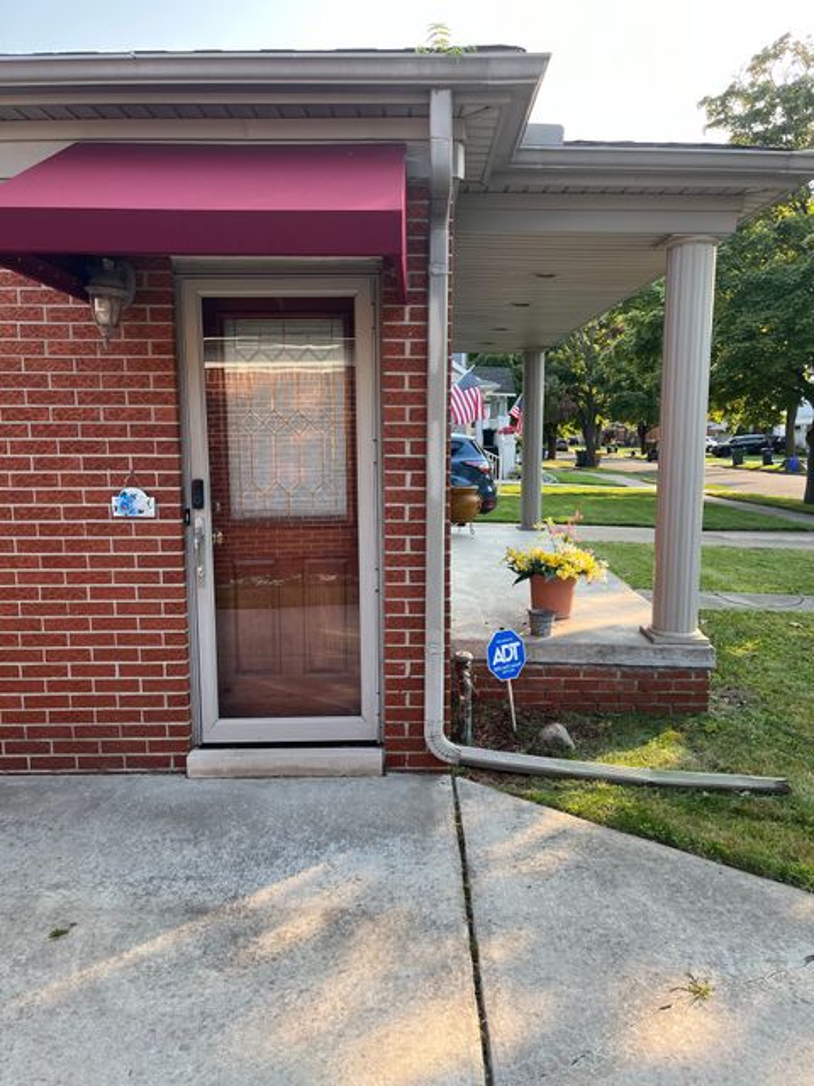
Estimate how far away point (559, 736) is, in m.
4.14
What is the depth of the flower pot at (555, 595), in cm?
517.2
